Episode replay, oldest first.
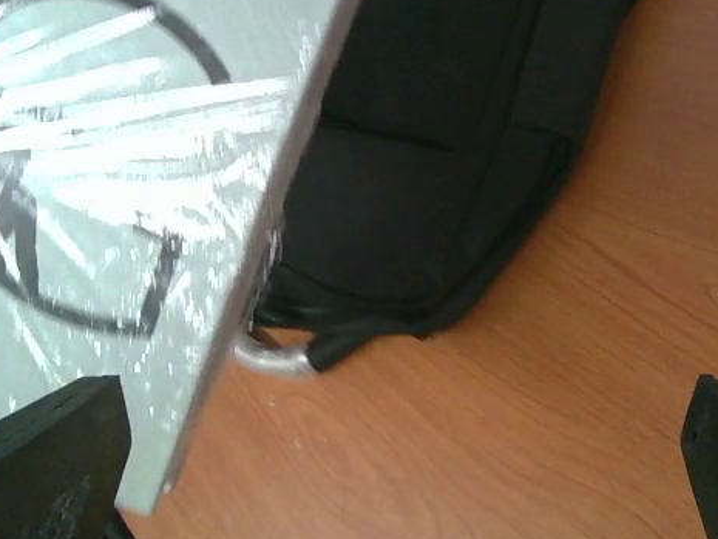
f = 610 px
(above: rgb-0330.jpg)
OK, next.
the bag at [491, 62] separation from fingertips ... 11.6 in.
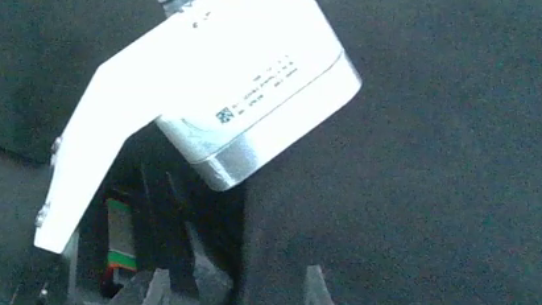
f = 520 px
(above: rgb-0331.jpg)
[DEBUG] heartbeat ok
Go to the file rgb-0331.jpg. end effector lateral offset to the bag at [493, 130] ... Right by 3.1 in.
